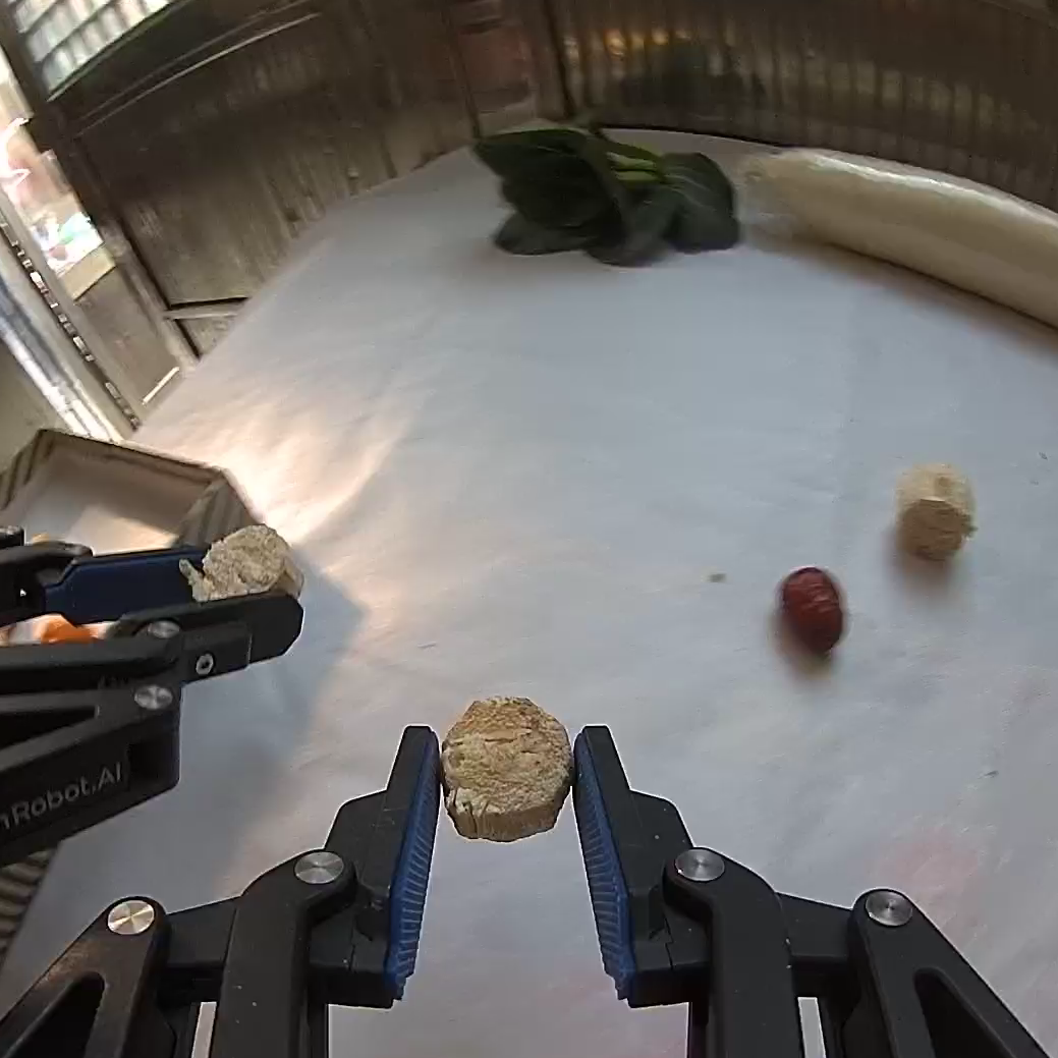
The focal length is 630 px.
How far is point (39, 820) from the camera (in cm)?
7.1
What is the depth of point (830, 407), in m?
0.24
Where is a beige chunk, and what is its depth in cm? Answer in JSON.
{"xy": [508, 759], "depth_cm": 11.3}
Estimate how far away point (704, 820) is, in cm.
16.4
